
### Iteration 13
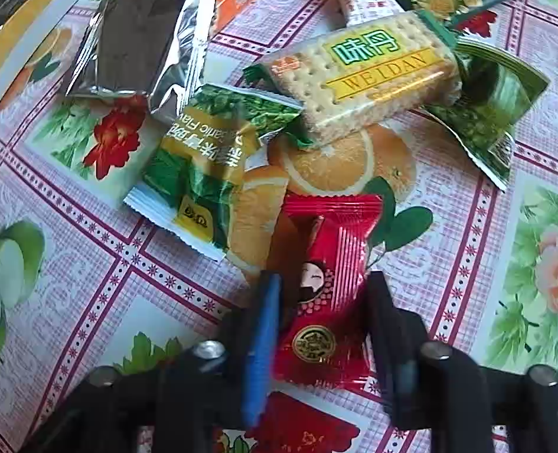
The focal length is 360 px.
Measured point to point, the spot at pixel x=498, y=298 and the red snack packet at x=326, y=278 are 7 centimeters apart.
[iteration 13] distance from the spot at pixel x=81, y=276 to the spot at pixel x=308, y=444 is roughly 11 centimeters

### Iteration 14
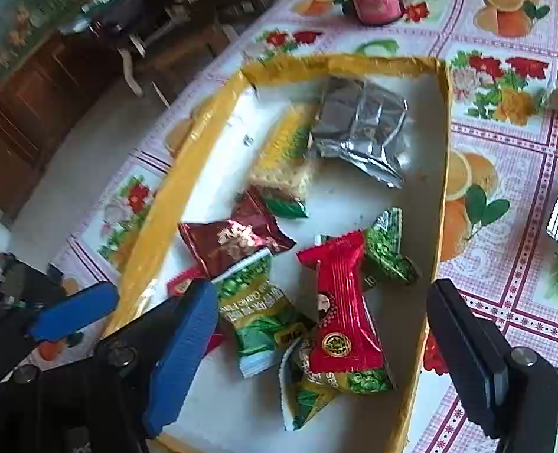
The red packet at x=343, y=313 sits 16 centimeters from the camera.

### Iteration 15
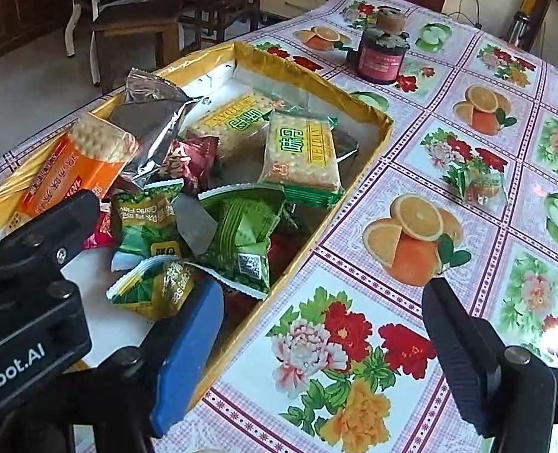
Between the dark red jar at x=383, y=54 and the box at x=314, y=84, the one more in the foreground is the box.
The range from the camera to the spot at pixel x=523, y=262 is 25 centimeters.
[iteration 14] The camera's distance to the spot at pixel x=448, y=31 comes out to 29 centimeters.
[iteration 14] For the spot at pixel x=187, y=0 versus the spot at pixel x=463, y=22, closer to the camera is the spot at pixel x=463, y=22.
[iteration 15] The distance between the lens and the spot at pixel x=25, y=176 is 21 centimeters.
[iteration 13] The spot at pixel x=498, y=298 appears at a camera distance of 12 centimeters.
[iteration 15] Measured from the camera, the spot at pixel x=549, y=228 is 27 centimeters away.
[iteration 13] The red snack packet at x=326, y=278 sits 11 centimeters from the camera.
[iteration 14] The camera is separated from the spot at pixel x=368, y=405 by 17 centimeters.
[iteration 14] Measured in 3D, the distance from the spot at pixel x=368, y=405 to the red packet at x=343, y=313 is 6 centimeters.
